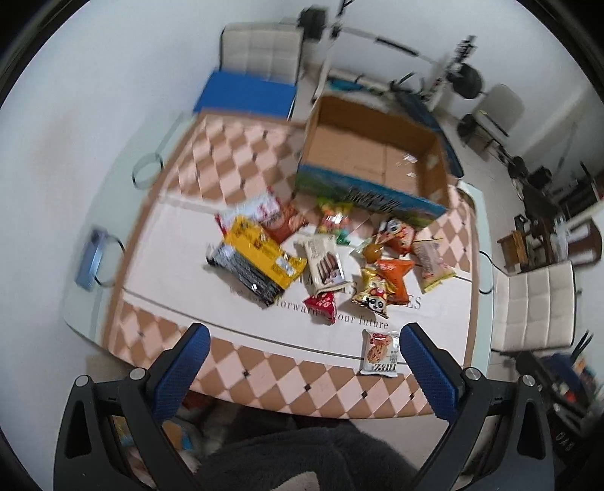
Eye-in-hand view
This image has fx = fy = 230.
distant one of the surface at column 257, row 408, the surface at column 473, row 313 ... the surface at column 473, row 313
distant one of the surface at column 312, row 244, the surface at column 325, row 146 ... the surface at column 325, row 146
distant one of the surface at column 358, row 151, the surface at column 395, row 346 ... the surface at column 358, row 151
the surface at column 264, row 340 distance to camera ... 373 millimetres
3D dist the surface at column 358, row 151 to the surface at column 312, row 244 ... 267 millimetres
